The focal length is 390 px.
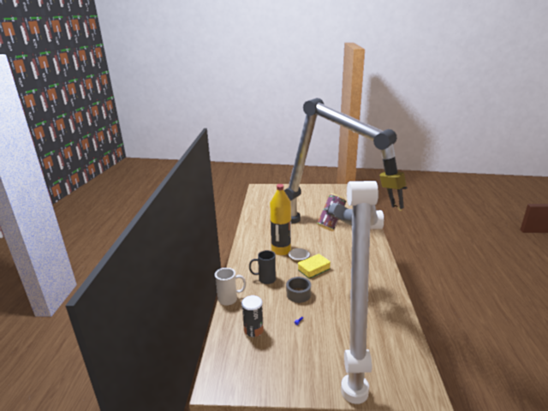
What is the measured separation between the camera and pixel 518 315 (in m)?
2.314

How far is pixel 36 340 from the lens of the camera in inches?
87.60

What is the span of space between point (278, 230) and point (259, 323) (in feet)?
1.562

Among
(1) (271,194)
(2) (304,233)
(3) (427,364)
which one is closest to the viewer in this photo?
(3) (427,364)

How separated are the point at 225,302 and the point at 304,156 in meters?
0.741

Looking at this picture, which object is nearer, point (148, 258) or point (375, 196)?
point (375, 196)

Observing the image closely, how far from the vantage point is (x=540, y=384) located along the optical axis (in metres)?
1.895

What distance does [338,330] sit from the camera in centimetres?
129.3

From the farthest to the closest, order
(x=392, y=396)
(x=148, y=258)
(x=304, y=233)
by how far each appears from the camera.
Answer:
(x=304, y=233) > (x=148, y=258) > (x=392, y=396)

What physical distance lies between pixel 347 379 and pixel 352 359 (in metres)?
0.114

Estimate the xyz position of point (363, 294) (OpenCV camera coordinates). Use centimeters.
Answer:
(22.0, 21.8, 96.0)

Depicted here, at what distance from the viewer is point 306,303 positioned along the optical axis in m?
1.413

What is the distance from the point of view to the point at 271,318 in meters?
1.350

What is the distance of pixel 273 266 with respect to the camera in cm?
149.3

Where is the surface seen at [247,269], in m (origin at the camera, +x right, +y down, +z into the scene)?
(-0.107, 0.262, 1.608)

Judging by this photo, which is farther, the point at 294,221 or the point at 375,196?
the point at 294,221

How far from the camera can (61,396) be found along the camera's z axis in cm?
189.6

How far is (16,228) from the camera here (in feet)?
6.937

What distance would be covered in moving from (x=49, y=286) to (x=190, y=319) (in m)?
1.057

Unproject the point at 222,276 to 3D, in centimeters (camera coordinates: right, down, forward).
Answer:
(-19.0, 25.9, 143.4)

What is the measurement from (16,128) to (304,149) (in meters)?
1.559

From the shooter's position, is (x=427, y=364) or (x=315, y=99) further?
(x=315, y=99)

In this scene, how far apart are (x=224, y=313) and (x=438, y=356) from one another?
131.1 centimetres
